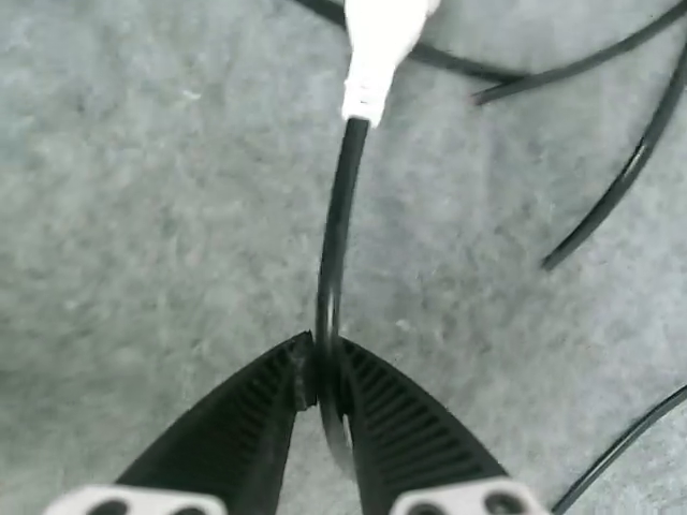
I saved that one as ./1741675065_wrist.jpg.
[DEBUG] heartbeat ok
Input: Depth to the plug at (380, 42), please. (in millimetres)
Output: 119
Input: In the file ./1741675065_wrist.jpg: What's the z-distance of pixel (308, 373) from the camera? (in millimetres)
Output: 119
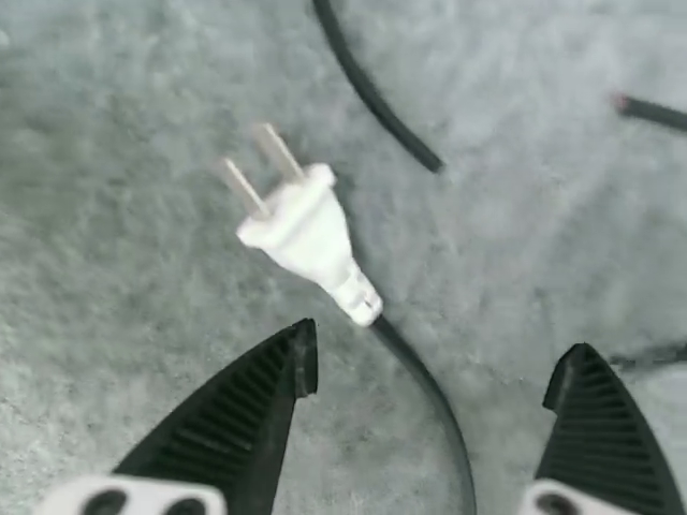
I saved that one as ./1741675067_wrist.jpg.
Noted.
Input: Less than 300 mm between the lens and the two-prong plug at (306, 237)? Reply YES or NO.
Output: YES.
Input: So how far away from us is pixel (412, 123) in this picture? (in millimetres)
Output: 110
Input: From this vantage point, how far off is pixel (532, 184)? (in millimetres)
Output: 117
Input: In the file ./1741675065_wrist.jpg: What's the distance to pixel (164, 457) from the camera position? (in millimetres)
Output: 82
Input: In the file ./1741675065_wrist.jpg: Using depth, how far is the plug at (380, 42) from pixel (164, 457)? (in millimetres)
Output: 101
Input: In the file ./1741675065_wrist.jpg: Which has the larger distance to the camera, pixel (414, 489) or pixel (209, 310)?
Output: pixel (209, 310)
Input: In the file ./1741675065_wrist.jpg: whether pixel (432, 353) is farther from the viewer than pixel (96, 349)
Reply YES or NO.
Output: YES.
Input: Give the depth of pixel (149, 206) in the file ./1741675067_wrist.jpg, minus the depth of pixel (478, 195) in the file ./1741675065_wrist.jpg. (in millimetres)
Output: -55
